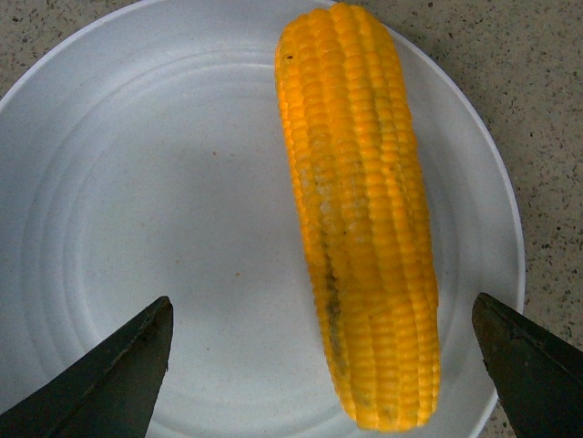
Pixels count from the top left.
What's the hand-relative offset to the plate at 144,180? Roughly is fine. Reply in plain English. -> 3 in to the left, 0 in up and 3 in forward, relative to the hand.
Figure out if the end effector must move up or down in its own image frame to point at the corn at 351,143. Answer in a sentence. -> Head up to aim at the corn at 351,143.
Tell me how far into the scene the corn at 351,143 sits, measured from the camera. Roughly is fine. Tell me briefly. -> 5 in.
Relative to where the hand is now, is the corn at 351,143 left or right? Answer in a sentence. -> That's right.
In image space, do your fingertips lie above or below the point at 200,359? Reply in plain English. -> The fingertips appear above the point at 200,359 in the image.
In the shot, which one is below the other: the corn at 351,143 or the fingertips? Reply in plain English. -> The fingertips appear below the corn at 351,143 in the shot.
